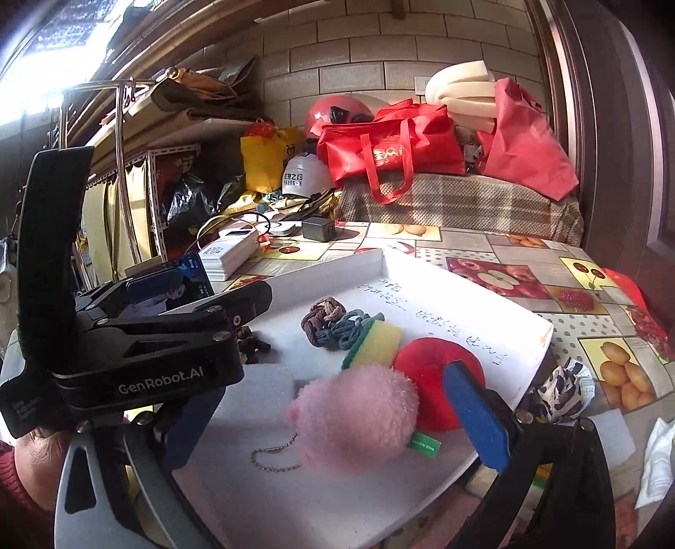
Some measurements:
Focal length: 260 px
1. Can you tell me whether the red plush or the point at (160, 230) is closer to the camera?
The red plush.
2. How far from the camera would you say the yellow-green sponge is in centimeters?
17.6 centimeters.
3. depth from camera for the pink plush ball
Use centimeters.
11.3 centimeters.
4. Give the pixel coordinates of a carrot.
No carrot in this image.
5. Has the point at (285, 427) got more than 40 centimeters of space between it and the camera?
Nope.
